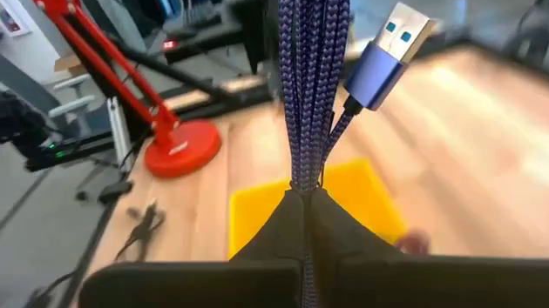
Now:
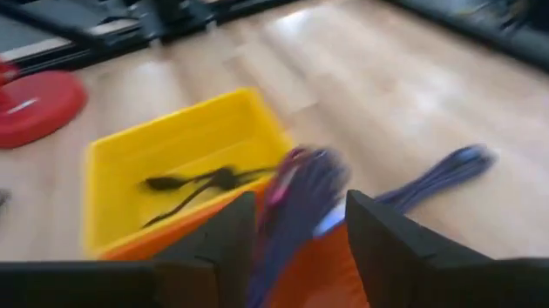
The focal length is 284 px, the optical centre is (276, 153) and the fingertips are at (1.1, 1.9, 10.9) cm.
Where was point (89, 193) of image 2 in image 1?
[232, 235]
